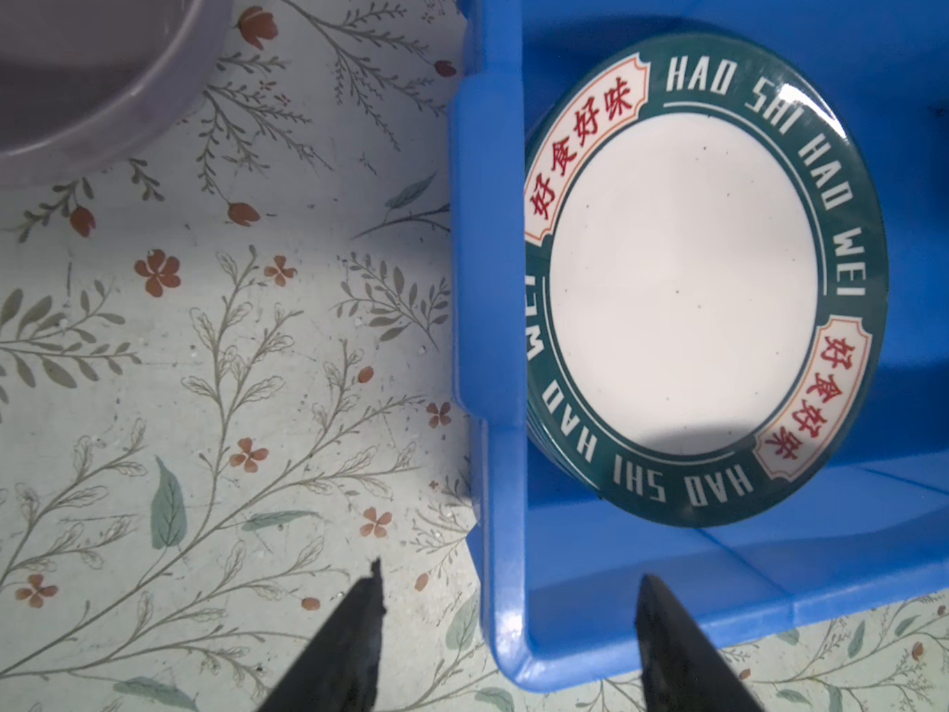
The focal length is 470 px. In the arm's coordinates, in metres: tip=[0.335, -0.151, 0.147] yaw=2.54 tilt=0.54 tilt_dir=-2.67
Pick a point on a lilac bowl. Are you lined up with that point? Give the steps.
Lilac bowl: at (16, 40)
Where the gripper would land: (421, 452)
Gap right in the image ≈ -0.152 m
Gap up in the image ≈ 0.155 m
Image right, in the arm's axes = (cos(yaw), sin(yaw)) = (cos(2.54), sin(2.54)) = (-0.824, 0.566)
Image up, in the arm's axes = (-sin(yaw), cos(yaw)) = (-0.566, -0.824)
Move = gap right × image right + gap up × image up = -0.152 × (-0.824, 0.566) + 0.155 × (-0.566, -0.824) = (0.038, -0.214) m
Goal = tip + move = (0.335, -0.151) + (0.038, -0.214) = (0.373, -0.365) m
Length of the move = √(0.038² + (-0.214)²) = 0.217 m
Lined up (within 0.02 m)? 0.217 ≥ 0.02, so no
